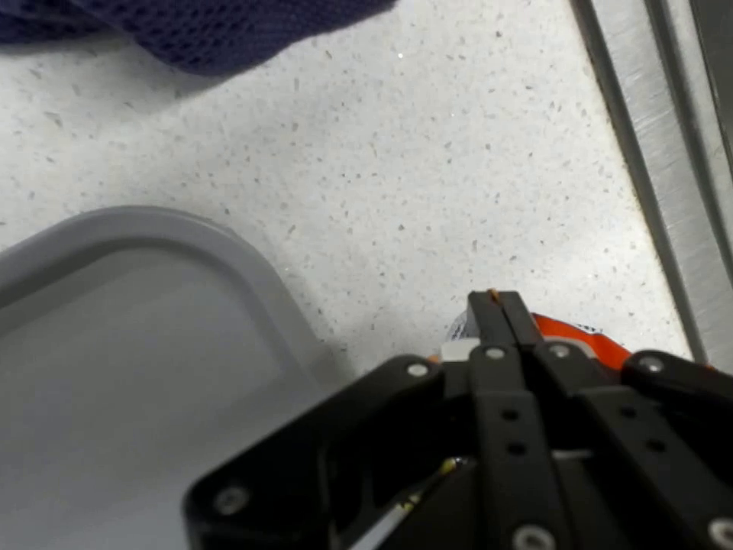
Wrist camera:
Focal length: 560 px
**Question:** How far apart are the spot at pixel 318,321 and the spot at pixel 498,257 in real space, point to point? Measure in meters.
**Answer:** roughly 0.087 m

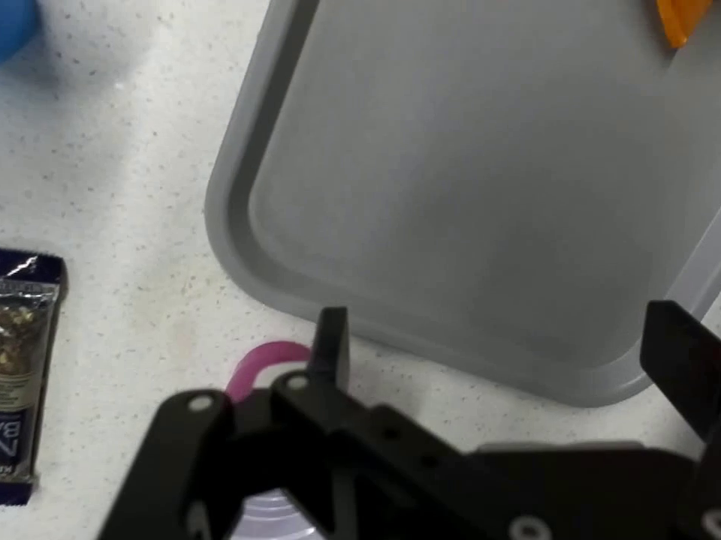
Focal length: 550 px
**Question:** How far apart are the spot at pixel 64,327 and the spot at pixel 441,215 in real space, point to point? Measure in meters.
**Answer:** roughly 0.225 m

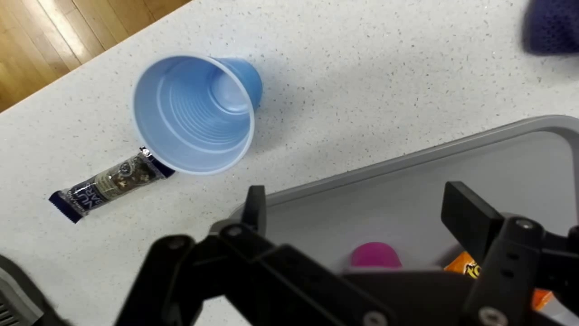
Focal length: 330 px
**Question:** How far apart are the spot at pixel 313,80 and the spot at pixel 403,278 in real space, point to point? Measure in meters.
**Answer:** roughly 0.270 m

